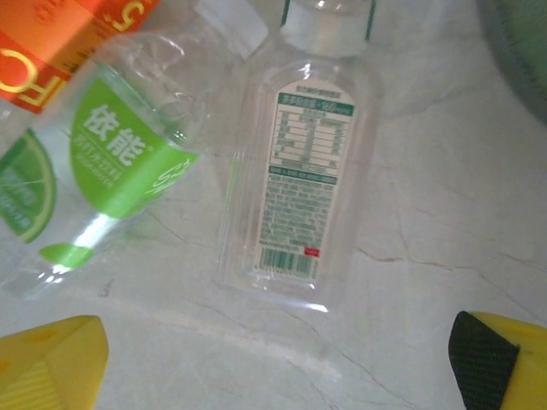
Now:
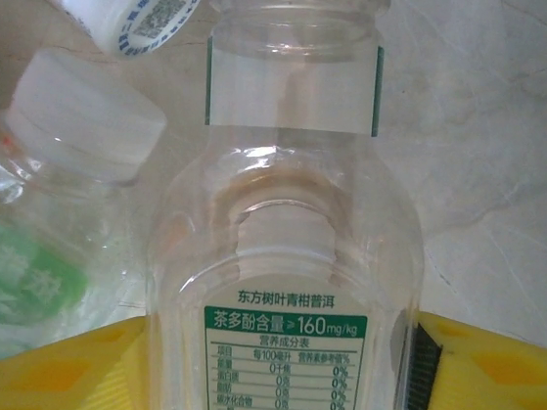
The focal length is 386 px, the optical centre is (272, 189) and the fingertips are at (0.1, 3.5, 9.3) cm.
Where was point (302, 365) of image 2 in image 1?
[321, 126]
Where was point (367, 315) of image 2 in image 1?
[355, 105]
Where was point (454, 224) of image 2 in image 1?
[410, 111]
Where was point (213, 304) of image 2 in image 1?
[283, 91]
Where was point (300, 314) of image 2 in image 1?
[324, 100]
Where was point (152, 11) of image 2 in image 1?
out of view
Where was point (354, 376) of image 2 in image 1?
[345, 135]
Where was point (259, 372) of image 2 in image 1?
[300, 128]
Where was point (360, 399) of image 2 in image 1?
[346, 149]
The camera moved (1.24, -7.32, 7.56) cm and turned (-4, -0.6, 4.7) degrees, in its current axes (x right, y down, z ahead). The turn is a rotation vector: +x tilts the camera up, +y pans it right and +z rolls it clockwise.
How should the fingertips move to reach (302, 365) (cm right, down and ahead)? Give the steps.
In image 1: (321, 126)
Lens distortion: small
Without the rotation = (321, 126) rotated by (4, 0.6, -4.7) degrees = (319, 94)
Shift in y = 94 - 365 = -271 px
Pixels from centre = 94 - 189 = -95 px
Depth = (focal length * move down - pixels from centre * move ahead) / shift = (386 * (-7.32) - (-95) * 7.56) / (-271) = (-2825.52 - (-718.2)) / (-271) = -2107.32 / (-271) = 7.8 cm
Right of the camera = (x - centre x) * depth / focal length = (302 - 272) * 7.8 / 386 = 0.6 cm
Down from the camera = (y - centre y) * depth / focal length = (365 - 189) * 7.8 / 386 = 3.6 cm
From the fingertips = (right, down, depth) - fingertips = (0.6, 3.6, 7.8) - (0.1, 3.5, 9.3) = (0.5, 0.1, -1.5) cm
If I closed now, would that point be between the fingertips? yes
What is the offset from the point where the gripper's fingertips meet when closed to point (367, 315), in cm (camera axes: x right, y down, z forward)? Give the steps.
In image 1: (355, 105)
Lens distortion: small
Without the rotation = (355, 105) rotated by (4, 0.6, -4.7) degrees = (352, 69)
Shift in y = 69 - 315 = -246 px
Pixels from centre = 69 - 189 = -120 px
Depth = (focal length * move down - pixels from centre * move ahead) / shift = (386 * (-7.32) - (-120) * 7.56) / (-246) = (-2825.52 - (-907.2)) / (-246) = -1918.32 / (-246) = 7.8 cm
Right of the camera = (x - centre x) * depth / focal length = (367 - 272) * 7.8 / 386 = 1.9 cm
Down from the camera = (y - centre y) * depth / focal length = (315 - 189) * 7.8 / 386 = 2.5 cm
From the fingertips = (right, down, depth) - fingertips = (1.9, 2.5, 7.8) - (0.1, 3.5, 9.3) = (1.8, -1.0, -1.5) cm
If I closed now, would that point be between the fingertips? maybe
